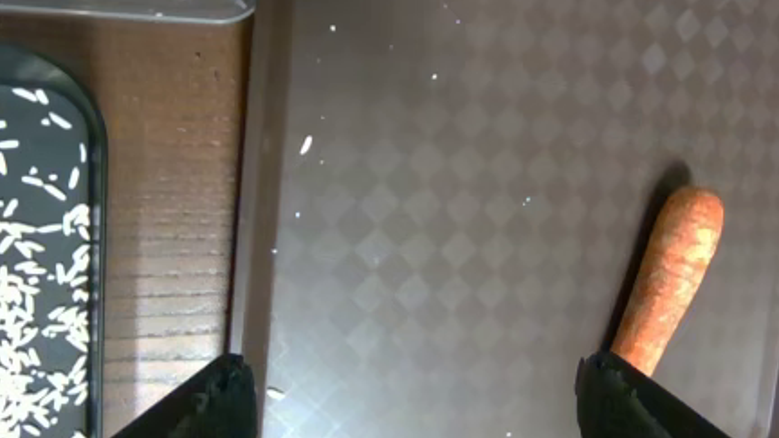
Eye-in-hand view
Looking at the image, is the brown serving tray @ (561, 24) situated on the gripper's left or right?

right

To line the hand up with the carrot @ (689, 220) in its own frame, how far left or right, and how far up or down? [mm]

right by 120 mm, down by 56 mm

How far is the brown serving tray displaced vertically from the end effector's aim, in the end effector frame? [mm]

up by 21 mm

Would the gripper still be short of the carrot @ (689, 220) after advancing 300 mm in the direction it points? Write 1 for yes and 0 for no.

0

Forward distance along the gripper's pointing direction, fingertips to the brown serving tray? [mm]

178 mm

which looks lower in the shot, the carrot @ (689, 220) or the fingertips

the fingertips

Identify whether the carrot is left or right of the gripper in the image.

right

